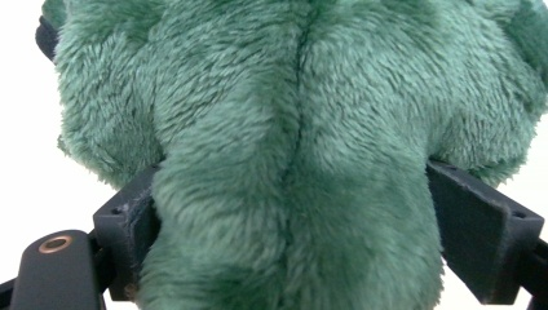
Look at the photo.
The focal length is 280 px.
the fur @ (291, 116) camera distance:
0.075 metres
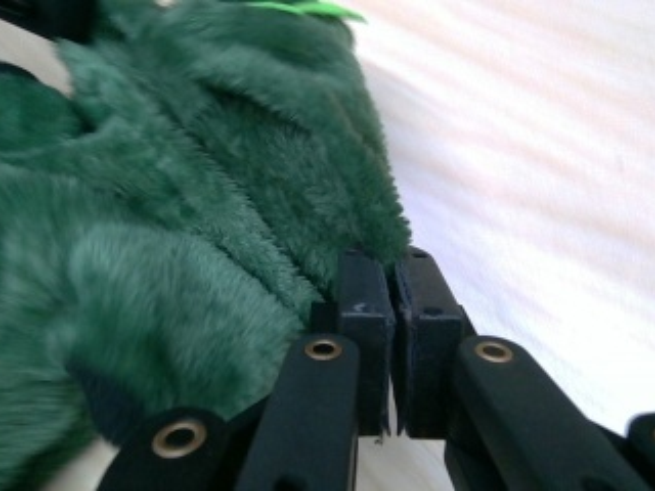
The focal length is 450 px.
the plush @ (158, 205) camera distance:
0.118 metres
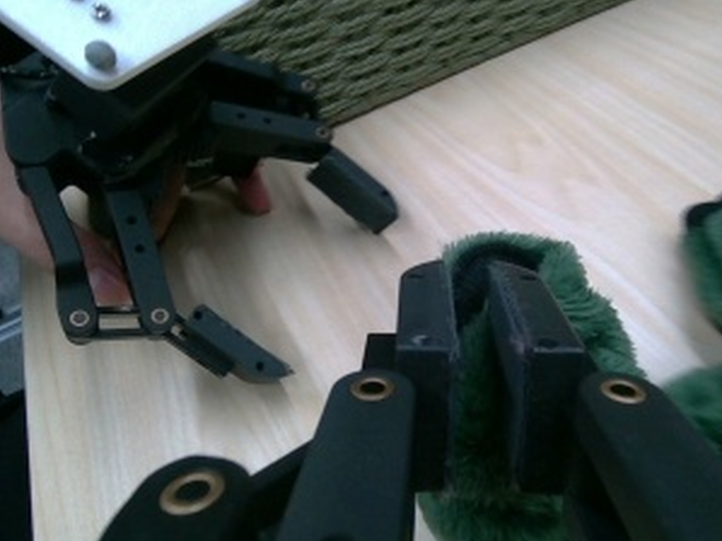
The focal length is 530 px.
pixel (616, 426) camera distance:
0.059 metres
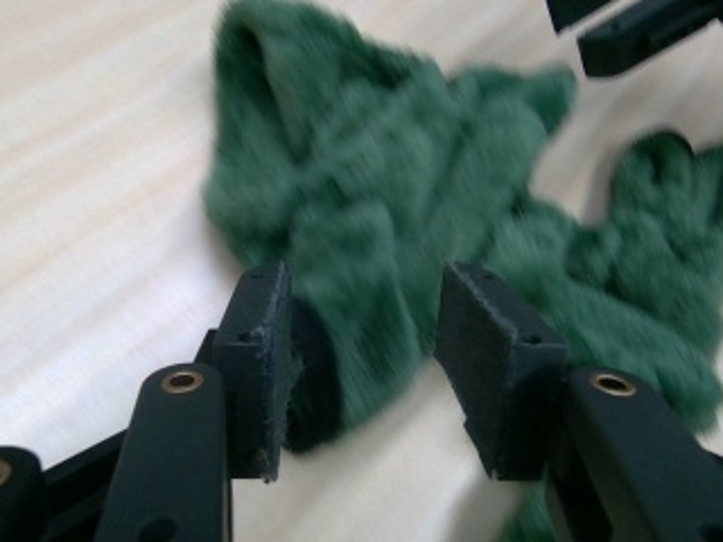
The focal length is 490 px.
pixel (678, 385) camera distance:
0.180 metres
